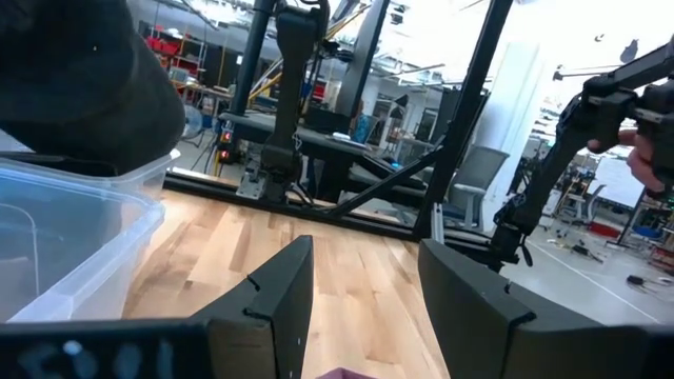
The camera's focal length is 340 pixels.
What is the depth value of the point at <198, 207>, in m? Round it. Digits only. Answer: 0.68
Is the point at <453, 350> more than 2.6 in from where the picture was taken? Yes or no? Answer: Yes.
